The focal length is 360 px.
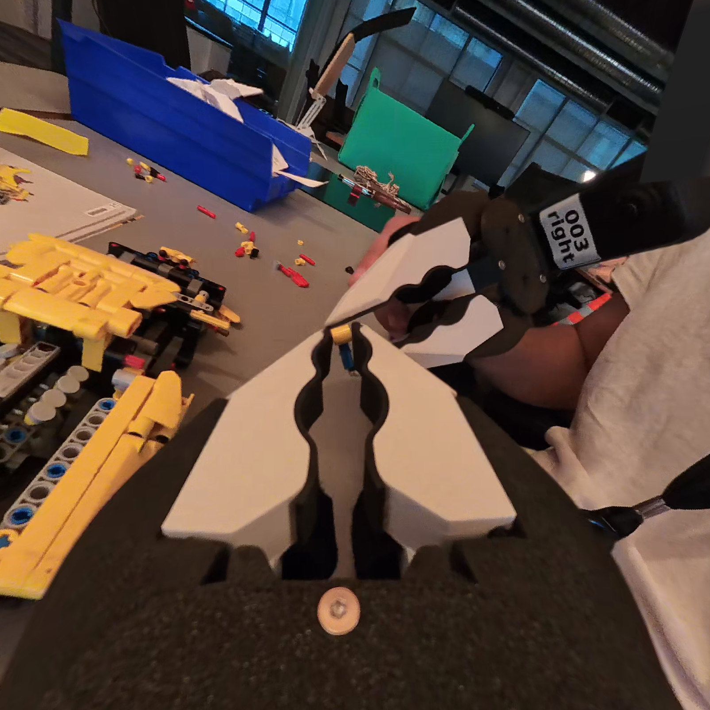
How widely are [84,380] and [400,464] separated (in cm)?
14.9

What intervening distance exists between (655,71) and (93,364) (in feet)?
20.775

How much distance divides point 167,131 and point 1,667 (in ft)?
1.812

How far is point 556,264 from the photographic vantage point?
23.1 centimetres

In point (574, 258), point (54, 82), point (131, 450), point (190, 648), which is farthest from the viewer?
point (54, 82)

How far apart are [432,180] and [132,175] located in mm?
1145

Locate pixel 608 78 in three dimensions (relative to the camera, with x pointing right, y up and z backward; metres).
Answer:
(3.207, 3.513, -4.707)

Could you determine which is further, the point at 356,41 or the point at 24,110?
the point at 356,41

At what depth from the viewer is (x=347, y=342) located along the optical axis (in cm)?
14.1

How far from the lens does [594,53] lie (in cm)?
450.0

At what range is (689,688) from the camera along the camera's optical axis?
18.6 cm

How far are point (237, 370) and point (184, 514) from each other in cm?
19.9

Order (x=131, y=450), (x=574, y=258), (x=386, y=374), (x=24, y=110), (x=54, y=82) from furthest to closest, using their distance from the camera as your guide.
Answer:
(x=54, y=82) → (x=24, y=110) → (x=574, y=258) → (x=131, y=450) → (x=386, y=374)

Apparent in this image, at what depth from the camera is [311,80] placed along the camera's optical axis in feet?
8.850

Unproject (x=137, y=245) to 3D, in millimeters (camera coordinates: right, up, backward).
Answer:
(-197, 98, -320)

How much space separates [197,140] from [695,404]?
0.585m

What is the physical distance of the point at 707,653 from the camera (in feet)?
0.609

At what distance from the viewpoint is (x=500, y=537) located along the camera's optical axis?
63 mm

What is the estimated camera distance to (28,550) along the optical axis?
0.095 m

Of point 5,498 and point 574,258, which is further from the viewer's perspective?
point 574,258

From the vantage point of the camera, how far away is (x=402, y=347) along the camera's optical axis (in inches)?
6.63

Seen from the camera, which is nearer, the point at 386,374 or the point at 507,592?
the point at 507,592

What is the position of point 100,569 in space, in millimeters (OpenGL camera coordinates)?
(-41, -35, -56)
